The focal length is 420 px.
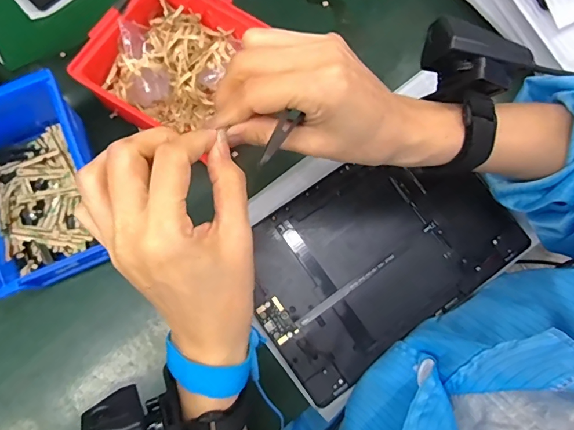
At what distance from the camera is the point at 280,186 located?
0.379 metres

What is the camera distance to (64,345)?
1.161 feet

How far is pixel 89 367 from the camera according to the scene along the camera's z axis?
34.9 centimetres

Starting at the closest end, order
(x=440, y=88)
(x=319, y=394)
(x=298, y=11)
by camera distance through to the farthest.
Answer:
(x=440, y=88) → (x=319, y=394) → (x=298, y=11)

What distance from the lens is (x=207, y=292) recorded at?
0.703 ft

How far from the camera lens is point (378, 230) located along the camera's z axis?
37.8 cm

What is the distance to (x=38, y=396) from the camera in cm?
34.3

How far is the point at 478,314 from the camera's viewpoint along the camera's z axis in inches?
12.00

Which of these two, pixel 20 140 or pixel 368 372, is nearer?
pixel 368 372

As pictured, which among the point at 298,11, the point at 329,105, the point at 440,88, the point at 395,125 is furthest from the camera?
the point at 298,11

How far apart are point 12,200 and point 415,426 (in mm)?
343

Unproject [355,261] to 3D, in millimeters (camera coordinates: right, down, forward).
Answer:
(59, 41, 369)

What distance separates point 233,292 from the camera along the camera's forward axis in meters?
0.223

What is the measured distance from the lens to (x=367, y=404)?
0.291m

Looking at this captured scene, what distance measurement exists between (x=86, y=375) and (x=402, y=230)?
0.960 ft

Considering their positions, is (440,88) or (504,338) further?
(440,88)

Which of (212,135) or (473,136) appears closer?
(212,135)

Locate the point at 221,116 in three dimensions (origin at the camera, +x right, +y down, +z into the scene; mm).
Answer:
(-38, -58, 247)

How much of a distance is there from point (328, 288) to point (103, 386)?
0.199 m

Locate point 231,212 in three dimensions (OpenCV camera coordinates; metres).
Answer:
(-0.030, -0.001, 0.228)

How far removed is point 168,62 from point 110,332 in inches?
9.23

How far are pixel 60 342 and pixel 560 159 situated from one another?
1.361 feet

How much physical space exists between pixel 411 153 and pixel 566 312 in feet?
0.424
